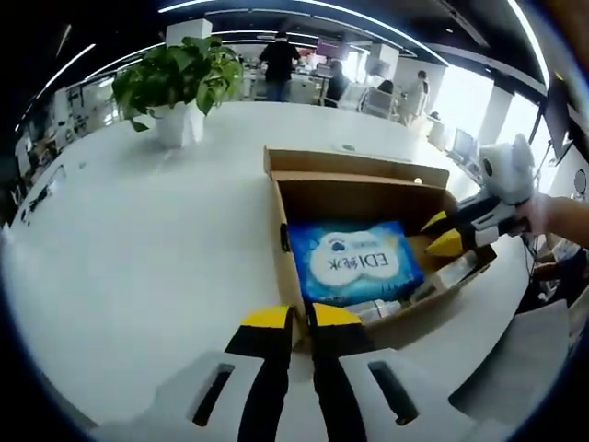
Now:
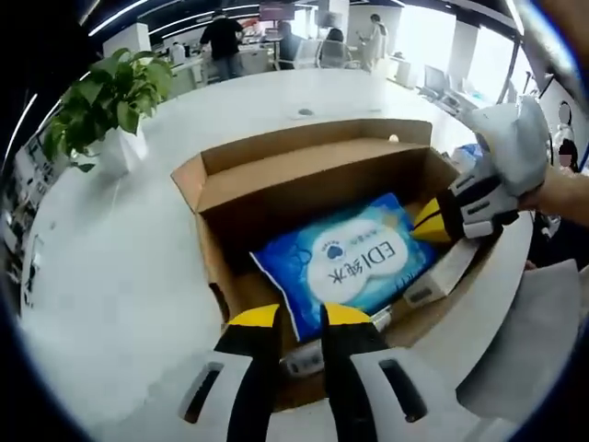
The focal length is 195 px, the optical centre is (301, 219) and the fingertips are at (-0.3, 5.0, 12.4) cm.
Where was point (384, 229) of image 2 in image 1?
[383, 244]
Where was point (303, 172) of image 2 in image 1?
[345, 179]
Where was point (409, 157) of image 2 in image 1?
[426, 195]
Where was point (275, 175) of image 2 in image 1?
[324, 177]
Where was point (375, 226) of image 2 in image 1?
[376, 240]
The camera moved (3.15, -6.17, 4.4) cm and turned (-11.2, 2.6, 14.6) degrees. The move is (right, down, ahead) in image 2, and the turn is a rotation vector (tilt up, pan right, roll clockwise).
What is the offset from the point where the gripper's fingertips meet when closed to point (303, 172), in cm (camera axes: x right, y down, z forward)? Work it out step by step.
Same point in image 1: (345, 179)
Lens distortion: small
With the camera's turn undone = (345, 179) rotated by (11.2, -2.6, -14.6) degrees = (321, 128)
Parallax in y = 128 - 172 = -44 px
Pixels from centre = 128 - 219 = -91 px
Depth = (focal length * move down - pixels from centre * move ahead) / parallax = (195 * (-6.17) - (-91) * 4.4) / (-44) = (-1203.15 - (-400.4)) / (-44) = -802.75 / (-44) = 18.2 cm
Right of the camera = (x - centre x) * depth / focal length = (303 - 301) * 18.2 / 195 = 0.2 cm
Down from the camera = (y - centre y) * depth / focal length = (172 - 219) * 18.2 / 195 = -4.4 cm
Offset = (right, down, depth) - fingertips = (0.2, -4.4, 18.2) - (-0.3, 5.0, 12.4) = (0.5, -9.4, 5.8) cm
If I closed now, would that point be between the fingertips? no
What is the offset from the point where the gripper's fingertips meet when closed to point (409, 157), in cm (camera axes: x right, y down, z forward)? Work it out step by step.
Same point in image 1: (426, 195)
Lens distortion: too large to triangulate
Depth by eye: about 21.1 cm
Right of the camera: about 13.8 cm
Down from the camera: about -7.8 cm
Offset = (right, down, depth) - fingertips = (13.8, -7.8, 21.1) - (-0.3, 5.0, 12.4) = (14.1, -12.8, 8.7) cm
If I closed now, would that point be between the fingertips? no
